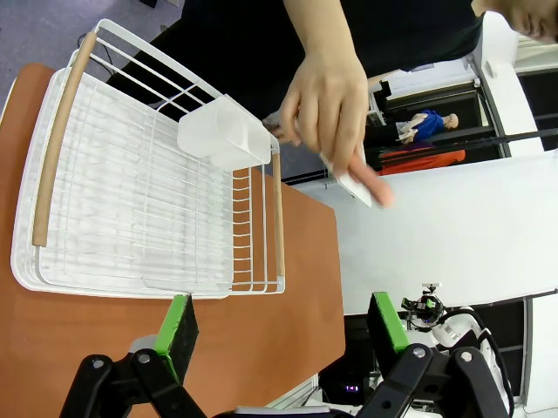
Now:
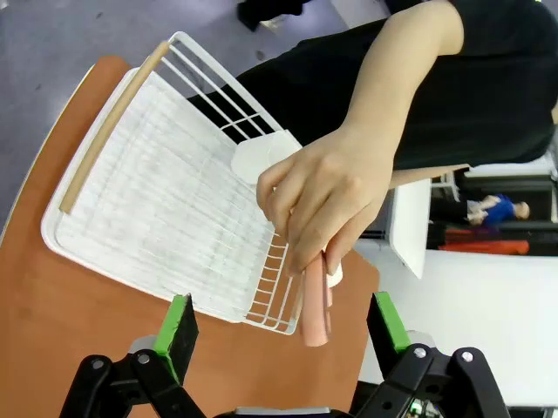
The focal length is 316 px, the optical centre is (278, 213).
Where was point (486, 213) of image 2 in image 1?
[416, 131]
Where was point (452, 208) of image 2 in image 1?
[381, 133]
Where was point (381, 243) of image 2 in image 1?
[326, 181]
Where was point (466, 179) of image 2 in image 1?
[389, 102]
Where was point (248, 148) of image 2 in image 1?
[190, 122]
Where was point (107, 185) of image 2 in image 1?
[63, 201]
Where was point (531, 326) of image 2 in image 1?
[490, 228]
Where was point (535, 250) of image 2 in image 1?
[472, 156]
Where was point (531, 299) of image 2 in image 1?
[483, 202]
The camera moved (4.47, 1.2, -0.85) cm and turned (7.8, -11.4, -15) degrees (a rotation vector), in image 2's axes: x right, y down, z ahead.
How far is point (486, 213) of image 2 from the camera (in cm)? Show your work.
In image 1: (416, 131)
Lens distortion: too large to triangulate
Estimated depth ≈ 309.4 cm
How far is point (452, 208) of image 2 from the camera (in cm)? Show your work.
In image 1: (381, 133)
Lens distortion: too large to triangulate
Estimated depth ≈ 332.7 cm
